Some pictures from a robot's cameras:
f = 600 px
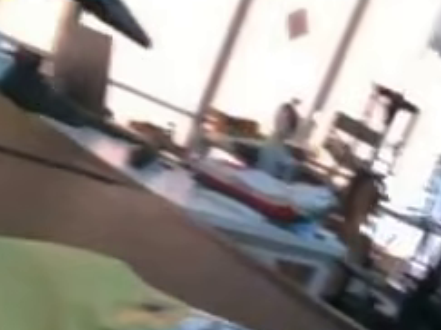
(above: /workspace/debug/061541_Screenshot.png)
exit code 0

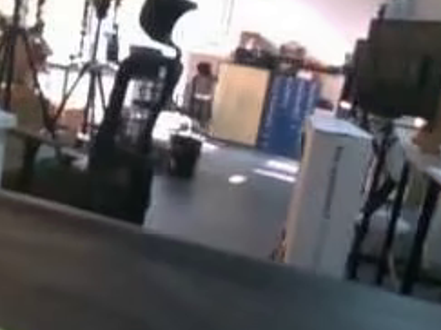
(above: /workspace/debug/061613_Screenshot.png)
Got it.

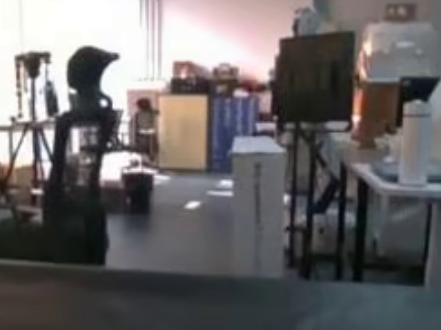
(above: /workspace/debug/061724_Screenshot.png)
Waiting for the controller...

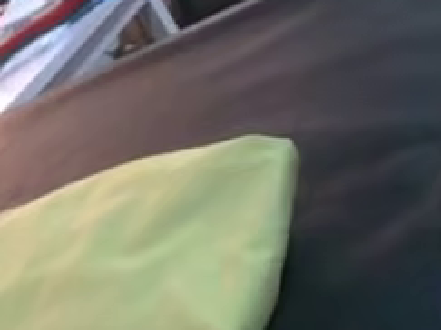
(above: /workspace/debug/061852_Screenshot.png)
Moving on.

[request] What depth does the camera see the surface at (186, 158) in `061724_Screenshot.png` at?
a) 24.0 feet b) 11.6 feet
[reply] a
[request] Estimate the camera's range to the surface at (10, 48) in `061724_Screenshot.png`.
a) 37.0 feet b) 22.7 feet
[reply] b
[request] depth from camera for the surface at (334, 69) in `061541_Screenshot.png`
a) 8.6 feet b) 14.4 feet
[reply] b
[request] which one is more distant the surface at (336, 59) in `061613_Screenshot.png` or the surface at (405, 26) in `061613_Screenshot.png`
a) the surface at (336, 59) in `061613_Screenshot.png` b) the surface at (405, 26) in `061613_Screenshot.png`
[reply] a
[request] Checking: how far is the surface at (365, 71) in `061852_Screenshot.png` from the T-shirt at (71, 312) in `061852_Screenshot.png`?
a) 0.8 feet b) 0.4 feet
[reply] a
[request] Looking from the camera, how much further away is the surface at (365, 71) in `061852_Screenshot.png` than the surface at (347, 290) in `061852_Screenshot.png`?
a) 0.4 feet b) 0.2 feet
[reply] a
